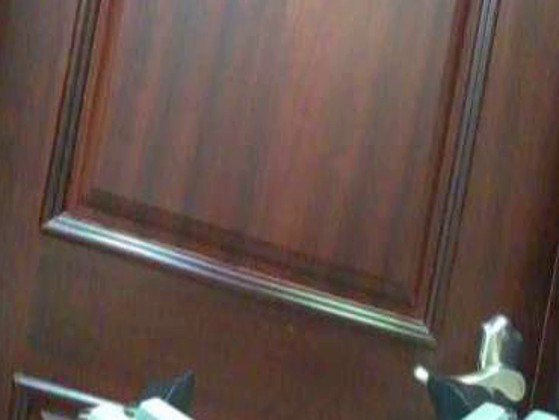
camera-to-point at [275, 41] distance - 52.2 cm.
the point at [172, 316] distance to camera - 51.4 cm.
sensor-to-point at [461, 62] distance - 51.8 cm.
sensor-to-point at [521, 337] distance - 51.0 cm.
